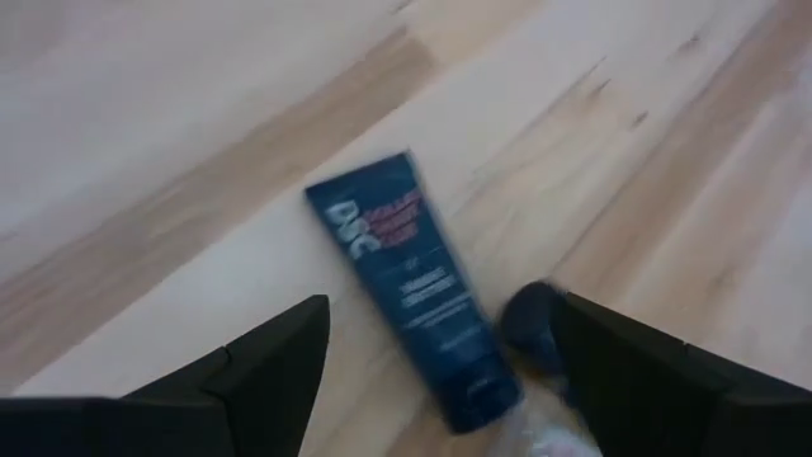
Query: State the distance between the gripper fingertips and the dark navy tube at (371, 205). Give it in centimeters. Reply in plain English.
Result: Approximately 5.6 cm.
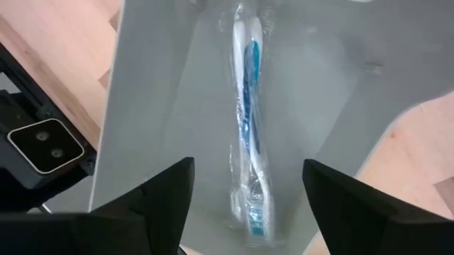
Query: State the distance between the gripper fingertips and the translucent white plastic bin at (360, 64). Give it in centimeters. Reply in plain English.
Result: Approximately 11.4 cm.
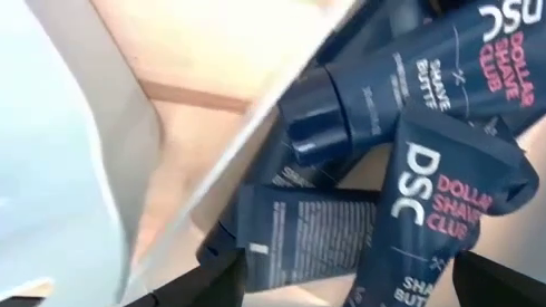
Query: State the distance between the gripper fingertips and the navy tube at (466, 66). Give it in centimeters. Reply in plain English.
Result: Approximately 6.9 cm.
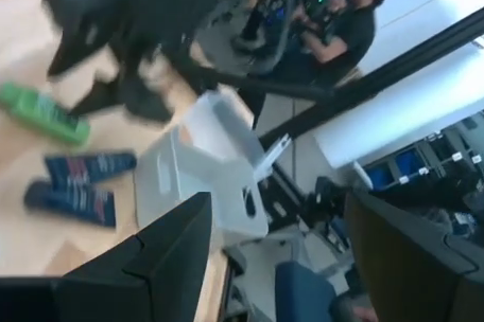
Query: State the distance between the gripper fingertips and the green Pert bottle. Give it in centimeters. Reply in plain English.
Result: Approximately 35.5 cm.
